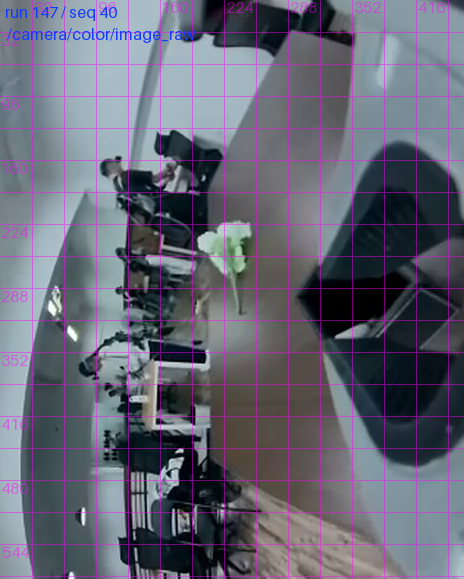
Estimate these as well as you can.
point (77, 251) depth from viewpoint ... 437 centimeters
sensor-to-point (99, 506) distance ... 356 centimeters
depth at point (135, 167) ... 319 centimeters
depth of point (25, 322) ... 190 centimeters
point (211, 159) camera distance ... 233 centimeters
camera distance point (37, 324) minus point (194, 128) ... -87 centimeters
